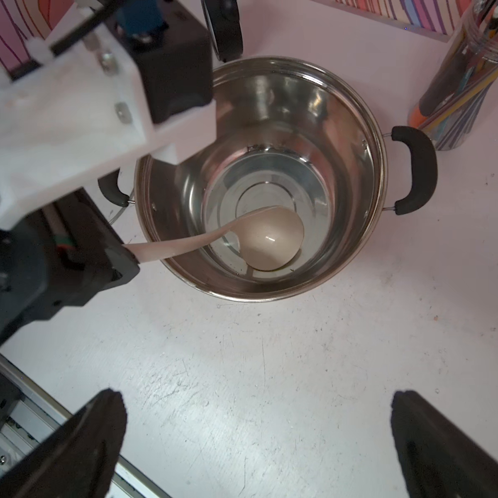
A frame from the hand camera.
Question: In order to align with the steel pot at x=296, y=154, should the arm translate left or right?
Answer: Right

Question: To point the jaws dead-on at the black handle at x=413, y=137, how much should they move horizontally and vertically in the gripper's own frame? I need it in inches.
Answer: Right: 5.7 inches and up: 2.2 inches

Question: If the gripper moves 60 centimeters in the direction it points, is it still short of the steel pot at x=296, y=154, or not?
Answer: No

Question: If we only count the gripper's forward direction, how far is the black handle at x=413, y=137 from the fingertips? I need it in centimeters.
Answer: 22.8 centimeters

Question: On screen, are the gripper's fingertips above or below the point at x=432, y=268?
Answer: Below

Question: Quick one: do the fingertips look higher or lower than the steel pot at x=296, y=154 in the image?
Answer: Lower

